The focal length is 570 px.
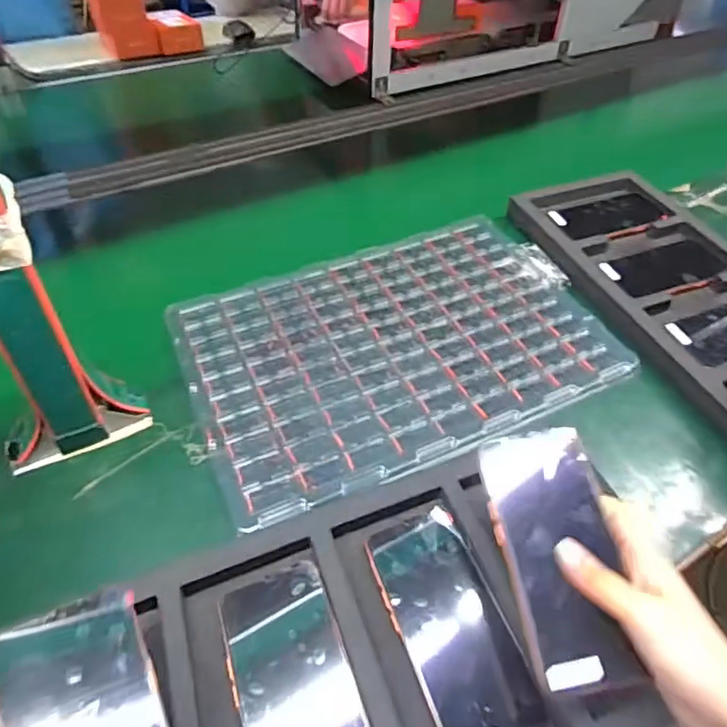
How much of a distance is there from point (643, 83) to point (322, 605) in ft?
6.92

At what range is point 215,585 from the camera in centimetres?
45.4

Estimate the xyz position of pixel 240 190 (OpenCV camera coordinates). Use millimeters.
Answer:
(-347, -495, 1548)

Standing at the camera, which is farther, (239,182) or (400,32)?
(239,182)

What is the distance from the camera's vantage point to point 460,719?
1.340 feet

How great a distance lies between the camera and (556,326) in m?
0.67

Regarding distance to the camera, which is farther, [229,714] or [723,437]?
[723,437]

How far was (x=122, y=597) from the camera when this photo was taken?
0.39 metres

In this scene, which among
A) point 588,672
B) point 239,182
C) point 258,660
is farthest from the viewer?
point 239,182

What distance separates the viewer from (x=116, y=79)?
1.20 m

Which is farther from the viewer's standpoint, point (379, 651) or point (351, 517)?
point (351, 517)

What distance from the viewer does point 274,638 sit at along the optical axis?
0.43 meters

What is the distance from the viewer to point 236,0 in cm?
147.6

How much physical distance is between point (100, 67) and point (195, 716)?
126.9 cm

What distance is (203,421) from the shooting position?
0.57m

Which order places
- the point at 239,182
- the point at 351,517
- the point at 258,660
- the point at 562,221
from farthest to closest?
the point at 239,182
the point at 562,221
the point at 351,517
the point at 258,660

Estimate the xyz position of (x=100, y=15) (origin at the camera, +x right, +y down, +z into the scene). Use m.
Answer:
(-0.590, -0.783, 1.179)

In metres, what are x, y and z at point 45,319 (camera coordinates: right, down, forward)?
(-0.245, -0.038, 0.440)

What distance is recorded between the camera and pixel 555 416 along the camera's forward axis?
574 mm

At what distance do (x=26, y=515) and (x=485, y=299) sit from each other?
51.2cm

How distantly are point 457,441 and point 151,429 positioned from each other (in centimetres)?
29.5

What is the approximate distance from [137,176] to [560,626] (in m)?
0.85

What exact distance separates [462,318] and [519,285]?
105 millimetres
